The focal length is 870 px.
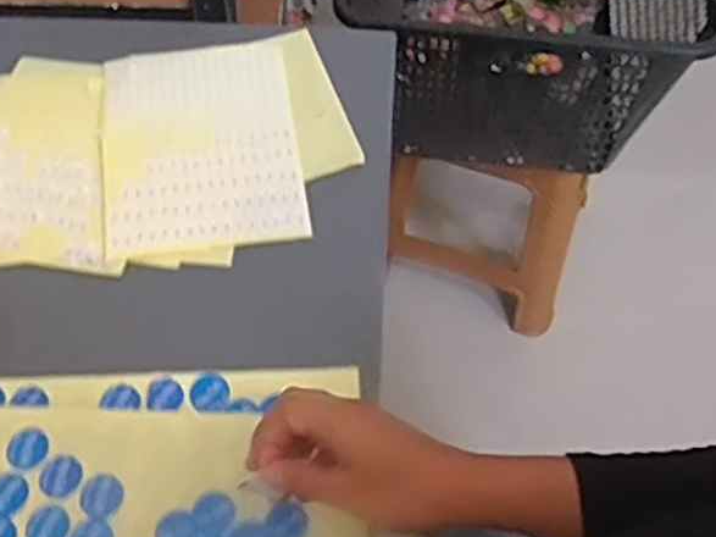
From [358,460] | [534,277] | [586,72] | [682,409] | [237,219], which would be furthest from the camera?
[682,409]

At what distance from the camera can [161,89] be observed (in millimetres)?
749

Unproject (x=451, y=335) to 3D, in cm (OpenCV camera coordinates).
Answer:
(17.3, 12.1, 164.3)

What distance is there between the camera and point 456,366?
166.9 cm

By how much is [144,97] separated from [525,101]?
0.498 metres

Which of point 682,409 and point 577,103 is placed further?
point 682,409

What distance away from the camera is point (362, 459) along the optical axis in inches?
19.66

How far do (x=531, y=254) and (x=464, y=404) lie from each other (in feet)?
1.352

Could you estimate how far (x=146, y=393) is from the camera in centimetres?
62.9

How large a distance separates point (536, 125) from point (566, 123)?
1.46 inches

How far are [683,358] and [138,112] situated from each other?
134.9cm

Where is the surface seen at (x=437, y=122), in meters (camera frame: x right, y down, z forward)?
(0.101, -0.187, 1.111)

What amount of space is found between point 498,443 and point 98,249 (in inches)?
46.55

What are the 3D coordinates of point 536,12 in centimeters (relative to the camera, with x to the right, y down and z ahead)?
(25.2, -36.1, 122.1)

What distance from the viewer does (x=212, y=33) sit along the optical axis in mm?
784

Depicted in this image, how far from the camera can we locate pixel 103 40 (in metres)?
0.780

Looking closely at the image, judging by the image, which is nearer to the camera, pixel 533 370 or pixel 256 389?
pixel 256 389

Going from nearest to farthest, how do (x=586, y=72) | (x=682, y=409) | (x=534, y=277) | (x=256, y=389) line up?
1. (x=256, y=389)
2. (x=586, y=72)
3. (x=534, y=277)
4. (x=682, y=409)

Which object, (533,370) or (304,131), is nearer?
(304,131)

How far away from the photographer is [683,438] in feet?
5.554

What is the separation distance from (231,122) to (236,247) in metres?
0.121

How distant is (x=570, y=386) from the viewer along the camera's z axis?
5.532 ft

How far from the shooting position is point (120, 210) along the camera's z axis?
27.26 inches
